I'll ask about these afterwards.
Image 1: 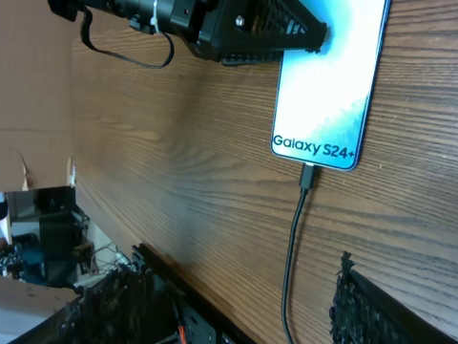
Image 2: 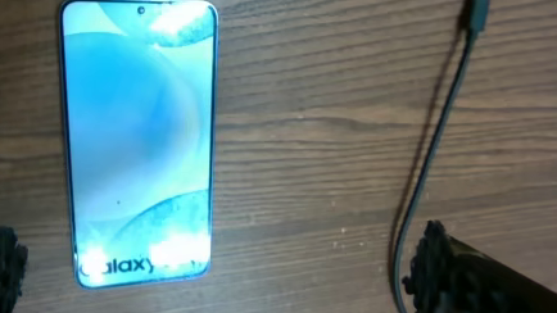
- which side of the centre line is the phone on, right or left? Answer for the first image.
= right
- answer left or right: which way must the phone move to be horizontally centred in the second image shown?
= right
